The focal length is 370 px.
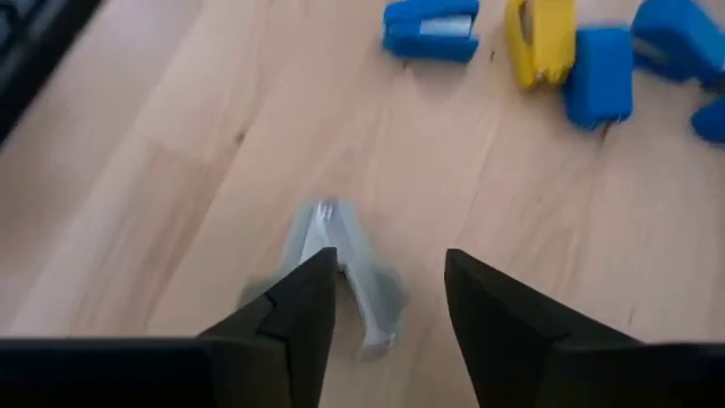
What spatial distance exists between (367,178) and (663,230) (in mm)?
114

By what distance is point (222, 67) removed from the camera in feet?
0.51

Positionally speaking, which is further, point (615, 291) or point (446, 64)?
point (446, 64)

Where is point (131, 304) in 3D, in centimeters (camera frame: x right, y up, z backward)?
(-8.2, -3.5, -13.0)

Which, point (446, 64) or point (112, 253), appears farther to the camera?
point (446, 64)

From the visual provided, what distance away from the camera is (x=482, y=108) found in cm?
15.1

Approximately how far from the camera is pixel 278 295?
0.07 metres

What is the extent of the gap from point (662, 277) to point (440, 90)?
110 millimetres

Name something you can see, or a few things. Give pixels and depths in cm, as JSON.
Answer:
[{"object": "grey staple remover", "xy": [360, 265], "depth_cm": 12.5}]

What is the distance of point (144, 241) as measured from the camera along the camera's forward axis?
0.14 metres

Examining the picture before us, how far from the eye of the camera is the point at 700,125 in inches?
5.76

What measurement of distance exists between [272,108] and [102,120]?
0.228 feet

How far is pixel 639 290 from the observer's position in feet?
0.44

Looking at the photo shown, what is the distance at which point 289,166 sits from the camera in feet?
0.47

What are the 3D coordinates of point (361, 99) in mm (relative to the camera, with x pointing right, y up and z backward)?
(0, 44, -152)

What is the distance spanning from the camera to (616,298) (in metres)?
0.13
